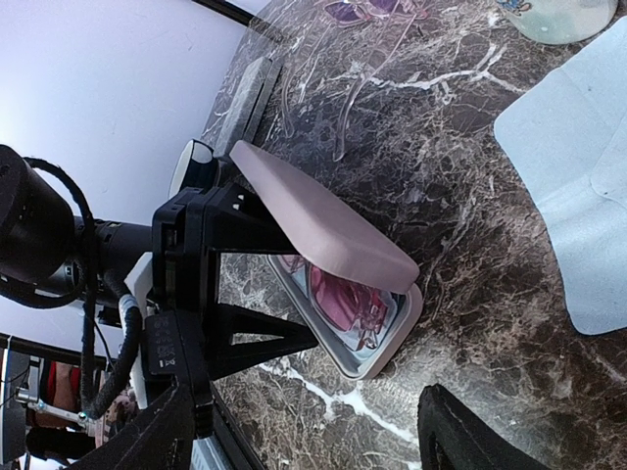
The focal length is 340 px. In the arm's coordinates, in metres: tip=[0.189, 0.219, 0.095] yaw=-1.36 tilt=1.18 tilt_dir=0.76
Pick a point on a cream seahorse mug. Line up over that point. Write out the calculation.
Cream seahorse mug: at (550, 22)
Where the gripper would land: (451, 390)
Error right in the image ~ 0.118 m
Error up in the image ~ 0.153 m
Image right, in the arm's axes = (cos(yaw), sin(yaw)) = (cos(-1.36), sin(-1.36)) = (0.209, -0.978)
Image up, in the arm's axes = (-sin(yaw), cos(yaw)) = (0.978, 0.209)
Move = error right * image right + error up * image up = 0.118 * (0.209, -0.978) + 0.153 * (0.978, 0.209) = (0.174, -0.083) m
Target = tip + move = (0.189, 0.219) + (0.174, -0.083) = (0.363, 0.136) m
Distance to move = sqrt(0.174**2 + (-0.083)**2) = 0.193 m
Lined up already (within 0.02 m)? 0.193 >= 0.02, so no
